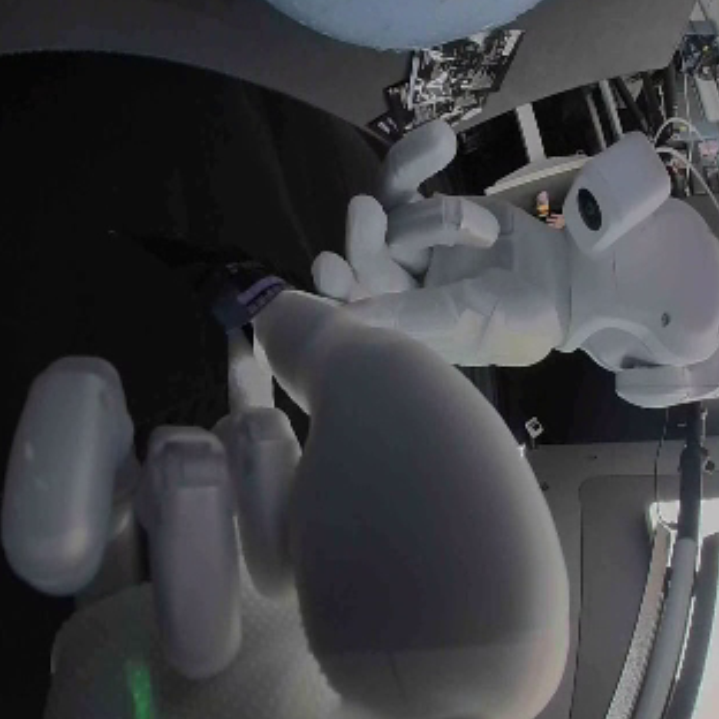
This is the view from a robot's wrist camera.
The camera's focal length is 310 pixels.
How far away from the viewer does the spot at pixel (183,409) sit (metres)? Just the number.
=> 0.529
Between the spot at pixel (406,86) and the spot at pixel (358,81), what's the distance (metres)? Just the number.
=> 0.078
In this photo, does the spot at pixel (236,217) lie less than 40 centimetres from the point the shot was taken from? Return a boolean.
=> false
